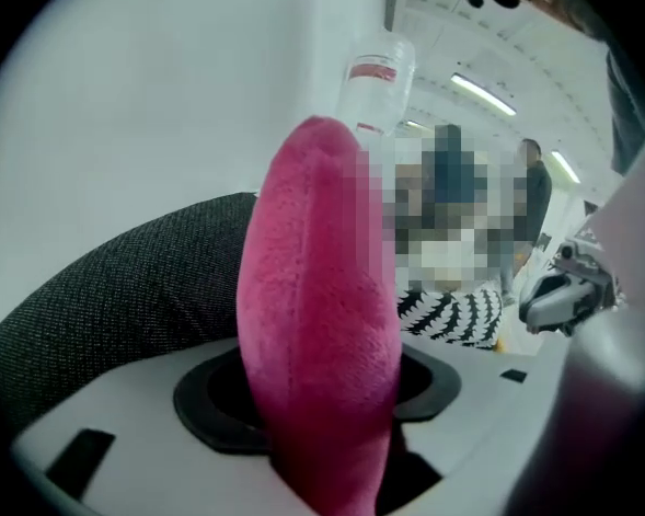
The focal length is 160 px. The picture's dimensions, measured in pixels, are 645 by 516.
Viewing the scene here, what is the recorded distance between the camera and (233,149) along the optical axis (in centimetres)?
16.8

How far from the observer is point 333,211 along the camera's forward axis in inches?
2.29

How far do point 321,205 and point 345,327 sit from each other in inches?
1.71

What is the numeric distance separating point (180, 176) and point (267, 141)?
0.166 meters

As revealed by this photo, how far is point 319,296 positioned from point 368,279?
0.018m

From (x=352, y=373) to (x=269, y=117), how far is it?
31.6 cm

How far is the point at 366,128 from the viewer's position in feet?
1.650

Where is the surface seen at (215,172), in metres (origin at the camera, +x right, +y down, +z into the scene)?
(-0.123, -0.098, 0.156)

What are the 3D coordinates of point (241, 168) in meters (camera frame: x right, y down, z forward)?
(-0.111, -0.123, 0.196)

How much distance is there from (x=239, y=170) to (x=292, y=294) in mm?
216

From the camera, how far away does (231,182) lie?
0.620 ft

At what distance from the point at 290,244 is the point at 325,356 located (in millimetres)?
41

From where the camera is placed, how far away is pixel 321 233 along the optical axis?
0.057 m

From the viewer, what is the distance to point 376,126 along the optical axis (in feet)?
1.640

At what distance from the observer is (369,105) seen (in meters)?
0.459

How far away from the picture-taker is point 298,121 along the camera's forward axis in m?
0.288

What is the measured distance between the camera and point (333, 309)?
0.054 meters

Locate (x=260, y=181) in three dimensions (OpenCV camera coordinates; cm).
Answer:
(-10.3, -12.7, 24.8)
